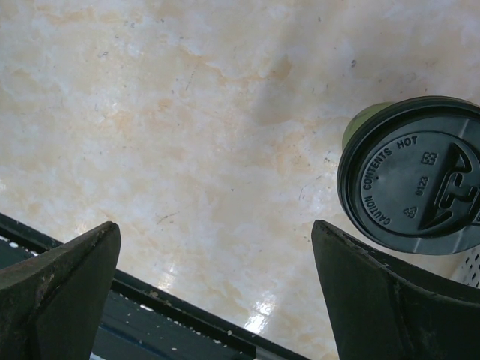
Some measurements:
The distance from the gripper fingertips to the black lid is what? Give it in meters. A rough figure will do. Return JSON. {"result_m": 0.12}
